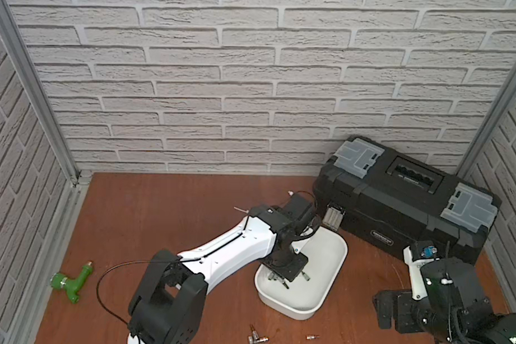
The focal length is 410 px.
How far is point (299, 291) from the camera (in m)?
0.985
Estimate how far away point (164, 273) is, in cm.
56.3
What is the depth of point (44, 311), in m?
0.949
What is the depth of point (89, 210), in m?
1.153
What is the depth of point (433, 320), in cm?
60.0
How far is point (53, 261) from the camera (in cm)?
105.7
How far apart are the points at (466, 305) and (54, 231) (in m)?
1.039
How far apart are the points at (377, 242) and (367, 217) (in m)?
0.085
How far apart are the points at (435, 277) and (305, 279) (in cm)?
46.7
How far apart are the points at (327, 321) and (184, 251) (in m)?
0.481
